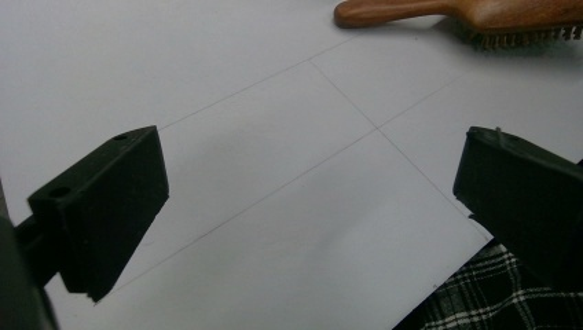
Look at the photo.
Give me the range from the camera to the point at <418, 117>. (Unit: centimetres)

24.2 centimetres

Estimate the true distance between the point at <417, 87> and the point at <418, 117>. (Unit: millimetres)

33 millimetres

